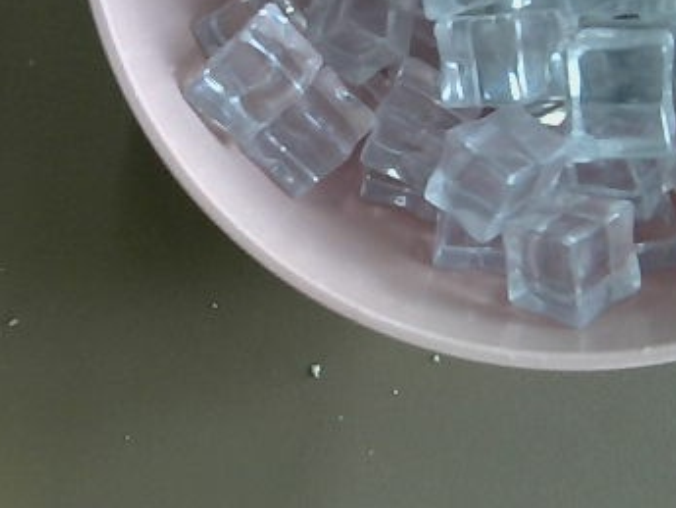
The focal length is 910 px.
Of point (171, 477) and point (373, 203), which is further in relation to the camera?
point (171, 477)

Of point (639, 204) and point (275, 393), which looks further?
point (275, 393)

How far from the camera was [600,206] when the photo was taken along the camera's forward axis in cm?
20.8

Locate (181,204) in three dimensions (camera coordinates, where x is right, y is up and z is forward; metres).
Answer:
(-0.051, 0.016, 0.292)

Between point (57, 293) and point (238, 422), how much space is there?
7.3cm

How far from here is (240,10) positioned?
23.2 cm

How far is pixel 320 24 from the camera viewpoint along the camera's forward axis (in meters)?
0.231

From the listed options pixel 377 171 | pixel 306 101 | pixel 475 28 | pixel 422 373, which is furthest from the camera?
pixel 422 373

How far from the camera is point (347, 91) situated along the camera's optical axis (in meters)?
0.233

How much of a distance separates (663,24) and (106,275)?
18.6 centimetres

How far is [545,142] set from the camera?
20.7 centimetres

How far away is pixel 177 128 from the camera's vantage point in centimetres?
20.6

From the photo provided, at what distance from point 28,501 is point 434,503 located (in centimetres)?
13.5

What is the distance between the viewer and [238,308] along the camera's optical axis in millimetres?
296

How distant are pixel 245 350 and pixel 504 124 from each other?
127mm

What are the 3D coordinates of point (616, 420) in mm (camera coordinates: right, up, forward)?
(87, -52, 294)

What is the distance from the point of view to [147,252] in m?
0.295

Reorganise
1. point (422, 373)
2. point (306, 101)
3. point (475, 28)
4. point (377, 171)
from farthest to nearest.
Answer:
point (422, 373) > point (377, 171) > point (306, 101) > point (475, 28)

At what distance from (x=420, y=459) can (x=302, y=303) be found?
63mm

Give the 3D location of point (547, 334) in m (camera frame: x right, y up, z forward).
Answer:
(0.046, -0.018, 0.204)

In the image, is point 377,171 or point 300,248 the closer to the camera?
point 300,248

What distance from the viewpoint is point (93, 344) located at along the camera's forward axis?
29.9 cm

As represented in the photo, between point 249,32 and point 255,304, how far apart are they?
0.110 metres
